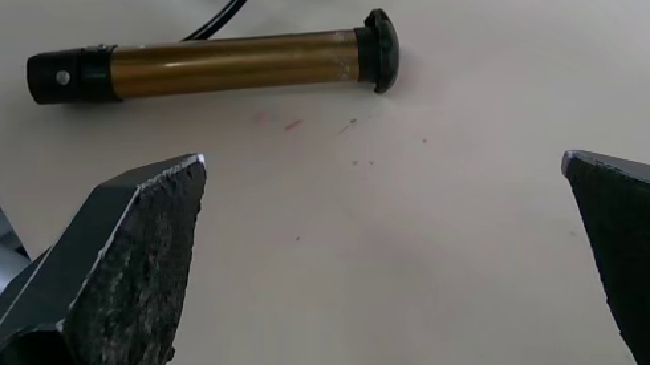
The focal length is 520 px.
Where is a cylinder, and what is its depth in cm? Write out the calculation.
Location: (106, 73)
Endpoints: (33, 96), (396, 48)
Apparent size = sqrt((396 - 33)^2 + (96 - 48)^2) = 366 px
Physical size: about 19.0 cm
Distance = focal length * physical size / apparent size = 520 * 19.0 / 366 = 27.0 cm
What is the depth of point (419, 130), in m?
0.28
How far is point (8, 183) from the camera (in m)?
0.26
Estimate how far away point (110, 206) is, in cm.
6.9
